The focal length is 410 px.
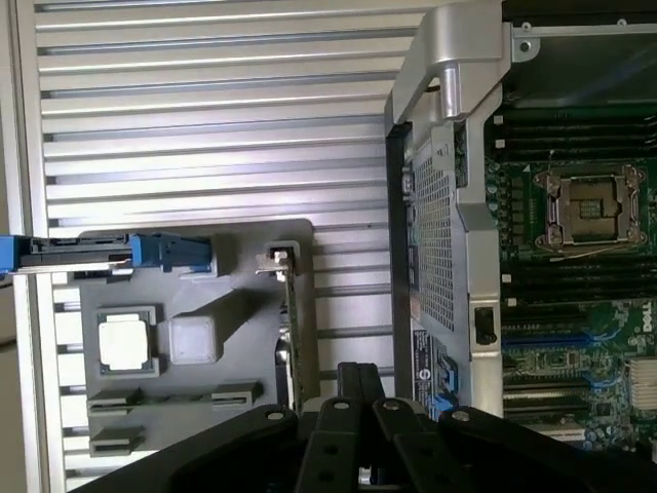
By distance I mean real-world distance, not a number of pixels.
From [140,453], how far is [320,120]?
0.351 metres

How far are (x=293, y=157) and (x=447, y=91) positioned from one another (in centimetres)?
18.9

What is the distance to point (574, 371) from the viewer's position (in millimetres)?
362

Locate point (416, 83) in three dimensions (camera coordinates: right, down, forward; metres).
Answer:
(0.053, -0.101, 0.246)

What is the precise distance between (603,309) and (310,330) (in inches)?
10.42

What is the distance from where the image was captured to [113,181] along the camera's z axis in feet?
1.240

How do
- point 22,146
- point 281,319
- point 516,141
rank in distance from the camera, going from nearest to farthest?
1. point 281,319
2. point 516,141
3. point 22,146

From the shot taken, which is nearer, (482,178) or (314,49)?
(482,178)

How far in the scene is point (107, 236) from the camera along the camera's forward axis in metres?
0.223

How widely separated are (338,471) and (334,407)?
0.109 feet

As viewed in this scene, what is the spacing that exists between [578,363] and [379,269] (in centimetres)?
19.7

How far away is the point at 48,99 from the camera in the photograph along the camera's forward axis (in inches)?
14.84

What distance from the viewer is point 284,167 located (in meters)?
0.378

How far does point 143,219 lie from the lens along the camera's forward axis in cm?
37.8

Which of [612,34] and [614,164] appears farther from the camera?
[614,164]

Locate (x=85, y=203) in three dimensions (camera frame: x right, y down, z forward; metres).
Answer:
(-0.229, -0.044, 0.378)

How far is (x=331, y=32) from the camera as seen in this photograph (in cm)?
37.5

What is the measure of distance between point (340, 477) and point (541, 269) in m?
0.337

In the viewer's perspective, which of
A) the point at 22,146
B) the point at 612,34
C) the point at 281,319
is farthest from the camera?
the point at 22,146

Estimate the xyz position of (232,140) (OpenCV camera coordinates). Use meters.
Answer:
(-0.090, -0.103, 0.377)

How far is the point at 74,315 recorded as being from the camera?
37.7 centimetres

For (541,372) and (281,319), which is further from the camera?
(541,372)

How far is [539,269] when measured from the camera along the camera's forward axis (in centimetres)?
35.6
